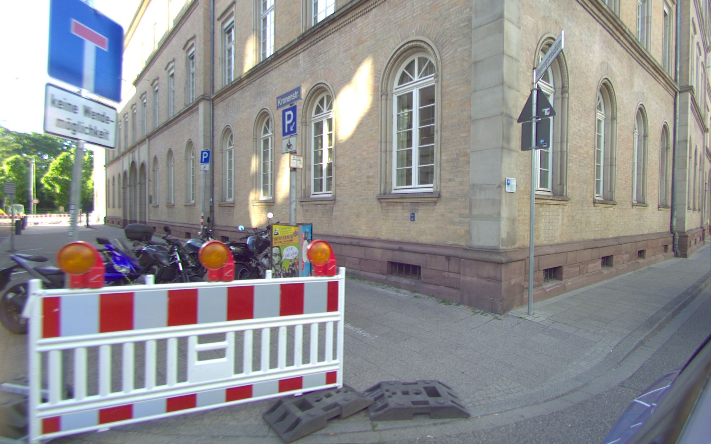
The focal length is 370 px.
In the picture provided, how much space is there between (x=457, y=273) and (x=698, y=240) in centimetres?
1604

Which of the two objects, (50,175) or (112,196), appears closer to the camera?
(112,196)

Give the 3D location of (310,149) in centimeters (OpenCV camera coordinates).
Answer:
(-109, -177, 987)

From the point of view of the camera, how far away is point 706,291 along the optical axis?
789 centimetres

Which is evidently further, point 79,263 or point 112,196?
point 112,196

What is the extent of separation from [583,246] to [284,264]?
6085 millimetres

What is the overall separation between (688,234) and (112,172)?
40462mm

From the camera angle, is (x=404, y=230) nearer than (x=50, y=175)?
Yes

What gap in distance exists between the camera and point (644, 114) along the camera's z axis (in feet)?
36.0

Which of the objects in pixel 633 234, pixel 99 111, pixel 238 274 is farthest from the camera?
pixel 633 234

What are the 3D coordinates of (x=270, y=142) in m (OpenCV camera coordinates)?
(-2.57, -2.31, 11.74)

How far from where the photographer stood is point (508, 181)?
5645 mm

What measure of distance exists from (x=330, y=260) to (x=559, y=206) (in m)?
5.00

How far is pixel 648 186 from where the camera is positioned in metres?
11.1

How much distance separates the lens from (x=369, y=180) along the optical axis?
310 inches

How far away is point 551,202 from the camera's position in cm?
679

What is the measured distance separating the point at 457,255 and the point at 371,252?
2095mm

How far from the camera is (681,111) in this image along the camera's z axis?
43.5 feet

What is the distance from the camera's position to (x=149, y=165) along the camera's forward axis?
2240 centimetres

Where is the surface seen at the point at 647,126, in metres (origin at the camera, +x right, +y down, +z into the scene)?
(8.96, -2.65, 11.10)

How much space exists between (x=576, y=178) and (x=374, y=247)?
4306 mm

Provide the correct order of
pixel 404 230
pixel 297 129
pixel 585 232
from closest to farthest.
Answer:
pixel 297 129
pixel 404 230
pixel 585 232

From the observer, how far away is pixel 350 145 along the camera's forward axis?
834 centimetres
